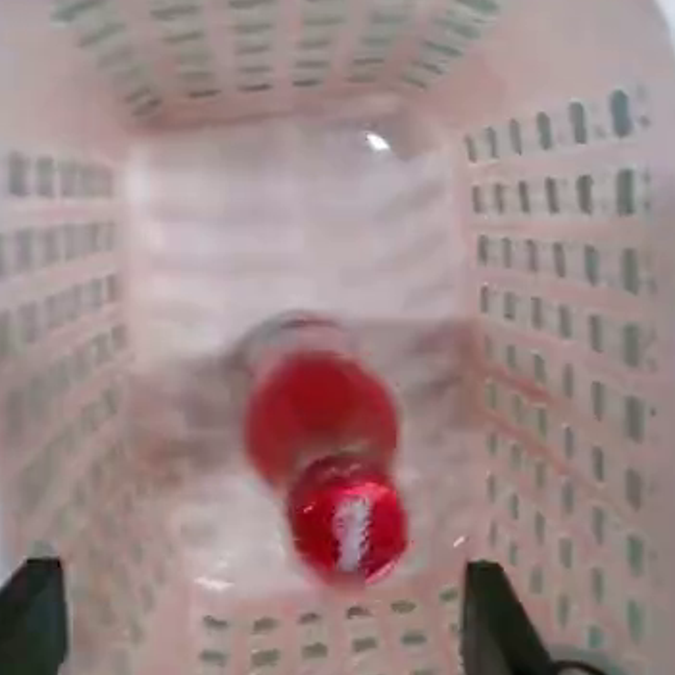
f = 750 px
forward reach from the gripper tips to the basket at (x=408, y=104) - 19.9 cm
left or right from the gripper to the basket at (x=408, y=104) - right
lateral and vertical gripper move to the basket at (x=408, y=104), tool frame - right 5.1 cm; up 13.1 cm
